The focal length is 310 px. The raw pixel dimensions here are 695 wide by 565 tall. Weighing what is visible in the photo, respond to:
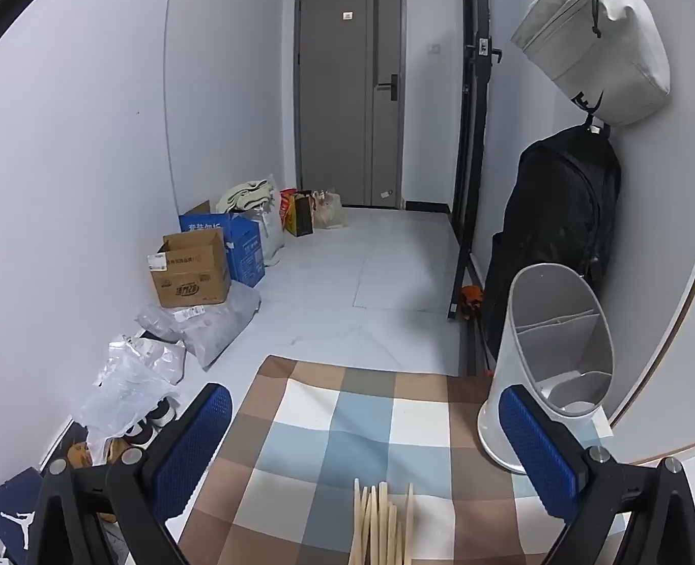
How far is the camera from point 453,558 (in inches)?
6.66

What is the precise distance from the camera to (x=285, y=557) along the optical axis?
17.7 cm

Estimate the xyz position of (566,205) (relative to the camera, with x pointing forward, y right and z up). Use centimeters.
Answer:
(35.8, 30.9, 11.5)

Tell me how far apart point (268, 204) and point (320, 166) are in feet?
3.745

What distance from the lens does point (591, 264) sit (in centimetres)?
37.0

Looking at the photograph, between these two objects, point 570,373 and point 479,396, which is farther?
point 479,396

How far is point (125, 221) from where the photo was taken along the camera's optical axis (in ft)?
2.824

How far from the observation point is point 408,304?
125.7 centimetres

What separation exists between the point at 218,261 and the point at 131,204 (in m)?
0.392

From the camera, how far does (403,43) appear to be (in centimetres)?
180.6

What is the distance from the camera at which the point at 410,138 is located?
217.6cm

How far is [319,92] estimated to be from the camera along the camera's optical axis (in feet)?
6.919

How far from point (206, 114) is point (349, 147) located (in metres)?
1.288

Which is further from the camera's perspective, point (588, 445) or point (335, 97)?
point (335, 97)

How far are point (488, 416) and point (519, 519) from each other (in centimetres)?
11.1

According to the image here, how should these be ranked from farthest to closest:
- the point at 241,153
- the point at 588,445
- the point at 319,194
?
the point at 319,194 > the point at 241,153 > the point at 588,445

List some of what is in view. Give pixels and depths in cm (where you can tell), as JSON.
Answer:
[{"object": "grey door", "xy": [349, 91], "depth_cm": 207.2}, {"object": "grey bag", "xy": [594, 40]}, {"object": "black backpack", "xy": [558, 218], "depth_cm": 37.6}]

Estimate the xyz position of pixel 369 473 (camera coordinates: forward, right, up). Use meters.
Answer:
(0.253, 0.019, -0.177)
